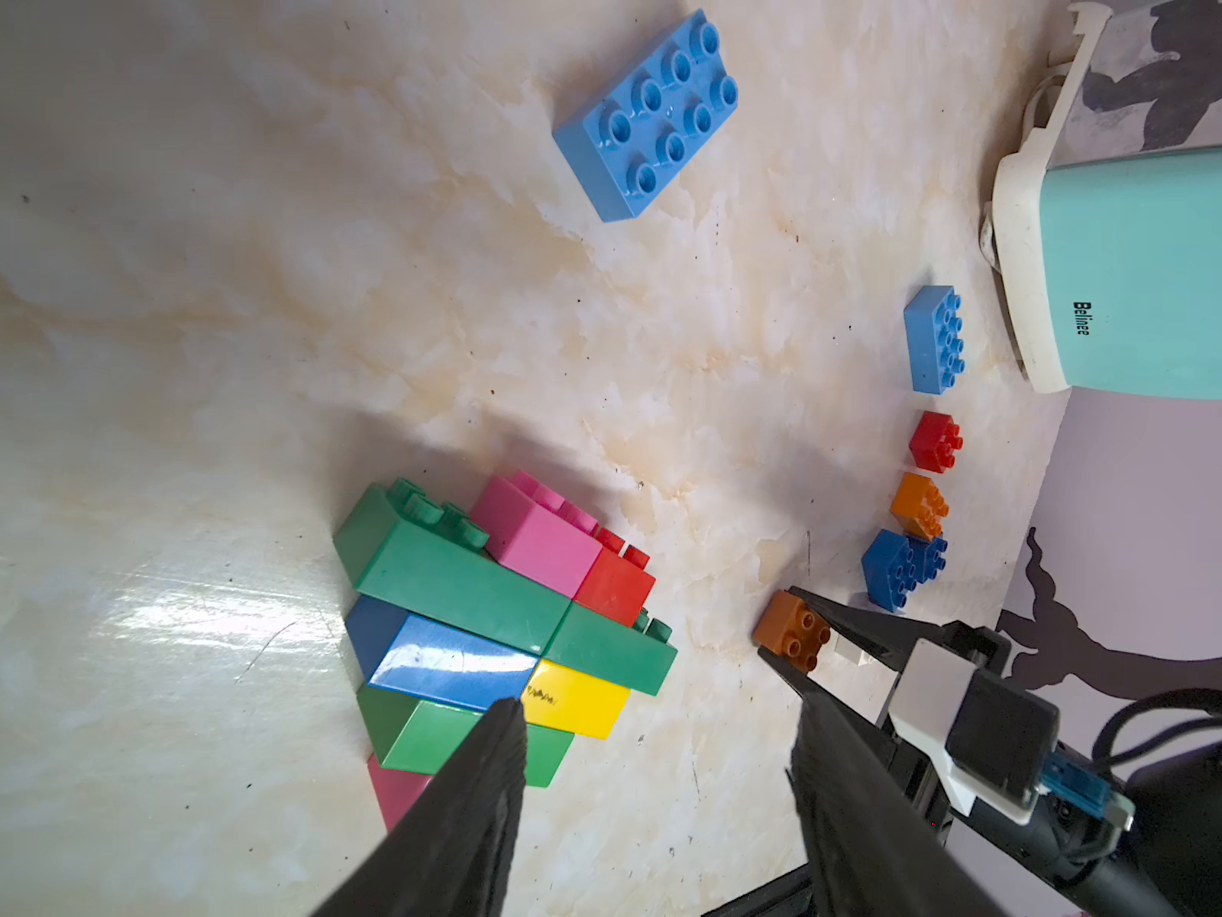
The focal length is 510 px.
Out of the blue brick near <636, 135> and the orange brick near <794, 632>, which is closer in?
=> blue brick
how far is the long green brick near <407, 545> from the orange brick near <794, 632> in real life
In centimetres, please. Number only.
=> 23
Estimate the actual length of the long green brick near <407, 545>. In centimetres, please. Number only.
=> 7
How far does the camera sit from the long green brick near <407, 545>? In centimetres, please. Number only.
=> 13
